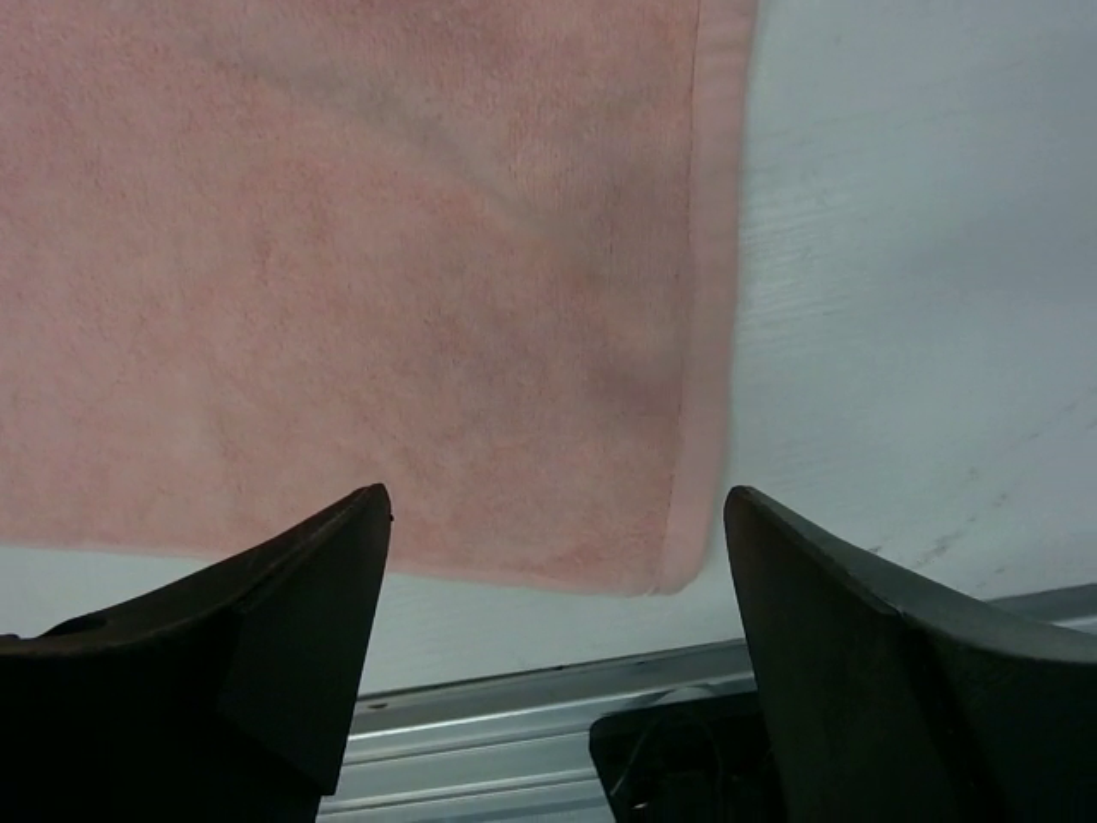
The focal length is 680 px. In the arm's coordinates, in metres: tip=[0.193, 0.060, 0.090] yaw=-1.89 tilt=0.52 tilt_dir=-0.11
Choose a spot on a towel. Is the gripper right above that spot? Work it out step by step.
Towel: at (329, 247)
Where the gripper would land: (588, 383)
Error right in the image ≈ -0.084 m
Error up in the image ≈ 0.044 m
Image right, in the arm's axes = (cos(yaw), sin(yaw)) = (cos(-1.89), sin(-1.89)) = (-0.314, -0.949)
Image up, in the arm's axes = (-sin(yaw), cos(yaw)) = (0.949, -0.314)
Move = error right · image right + error up · image up = -0.084 · (-0.314, -0.949) + 0.044 · (0.949, -0.314) = (0.068, 0.066) m
Target = tip + move = (0.193, 0.060) + (0.068, 0.066) = (0.261, 0.126) m
Length of the move = √(0.068² + 0.066²) = 0.095 m
Lined up (within 0.02 m)? 0.095 ≥ 0.02, so no
